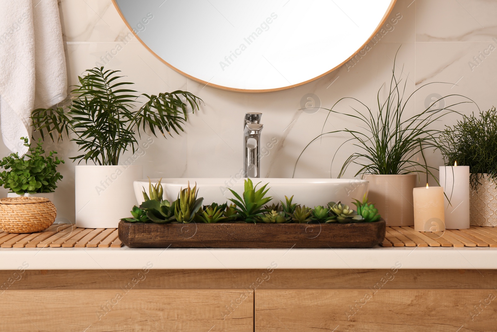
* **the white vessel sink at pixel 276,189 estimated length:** 0.431 m
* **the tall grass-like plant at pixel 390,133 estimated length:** 0.481 m
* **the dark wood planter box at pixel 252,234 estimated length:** 0.442 m
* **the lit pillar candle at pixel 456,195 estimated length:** 0.138 m
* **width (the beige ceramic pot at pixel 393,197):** 0.127 m
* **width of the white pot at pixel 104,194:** 0.153 m
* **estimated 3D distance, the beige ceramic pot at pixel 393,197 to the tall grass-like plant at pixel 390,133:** 0.223 m
